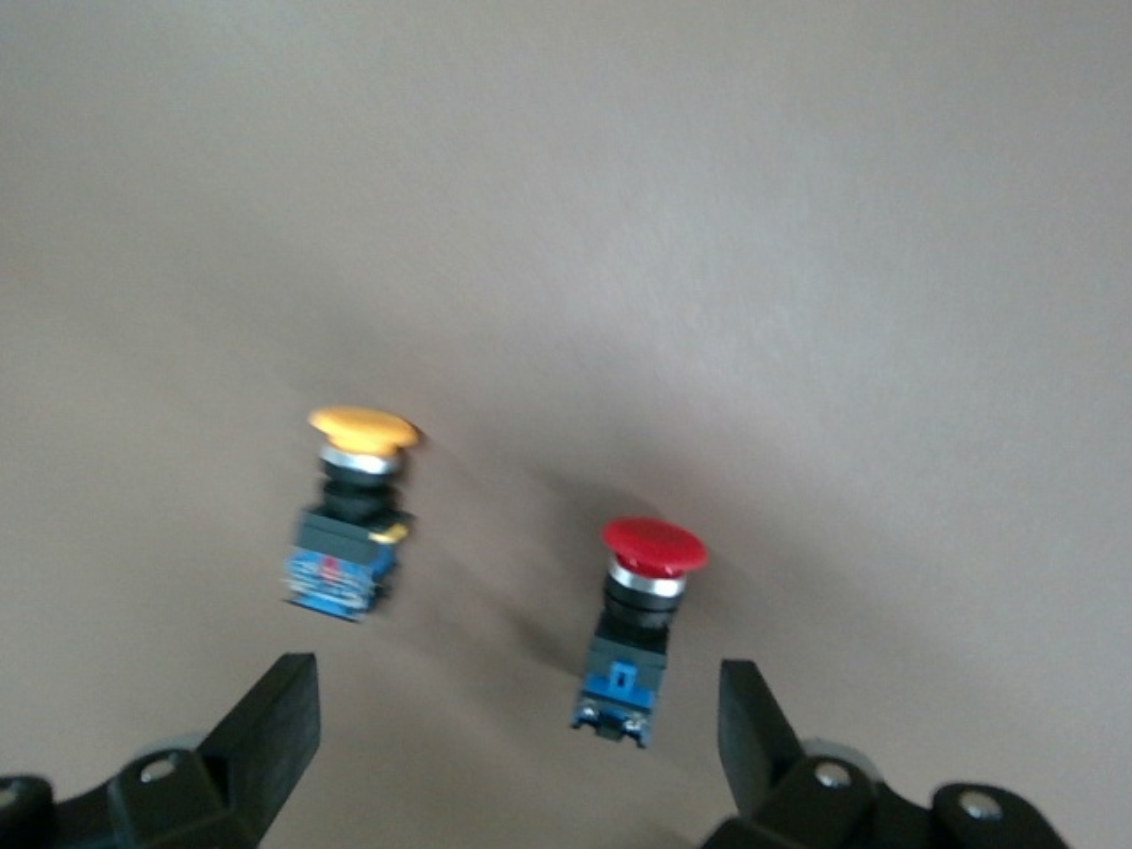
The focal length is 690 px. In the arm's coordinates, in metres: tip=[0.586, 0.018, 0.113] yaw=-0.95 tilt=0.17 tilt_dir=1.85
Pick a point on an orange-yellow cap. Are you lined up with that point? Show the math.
Orange-yellow cap: pixel (361, 430)
Spot straight below the gripper: (589, 555)
Offset right in the image ≈ -0.083 m
Offset up in the image ≈ 0.054 m
Image right, in the arm's axes = (cos(yaw), sin(yaw)) = (cos(-0.95), sin(-0.95)) = (0.582, -0.813)
Image up, in the arm's axes = (-sin(yaw), cos(yaw)) = (0.813, 0.582)
Move = offset right × image right + offset up × image up = -0.083 × (0.582, -0.813) + 0.054 × (0.813, 0.582) = (-0.004, 0.099) m
Goal = tip + move = (0.586, 0.018) + (-0.004, 0.099) = (0.582, 0.117) m
Distance to move = √((-0.004)² + 0.099²) = 0.099 m
Lined up (within 0.02 m)? 0.099 ≥ 0.02, so no
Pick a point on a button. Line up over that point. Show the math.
Button: pixel (637, 619)
Spot straight below the gripper: (589, 555)
Offset right in the image ≈ 0.022 m
Offset up in the image ≈ -0.016 m
Image right, in the arm's axes = (cos(yaw), sin(yaw)) = (cos(-0.95), sin(-0.95)) = (0.582, -0.813)
Image up, in the arm's axes = (-sin(yaw), cos(yaw)) = (0.813, 0.582)
Move = offset right × image right + offset up × image up = 0.022 × (0.582, -0.813) + (-0.016) × (0.813, 0.582) = (0.000, -0.027) m
Goal = tip + move = (0.586, 0.018) + (0.000, -0.027) = (0.586, -0.009) m
Distance to move = √(0.000² + (-0.027)²) = 0.027 m
Lined up before moving (within 0.02 m)? 0.027 ≥ 0.02, so no
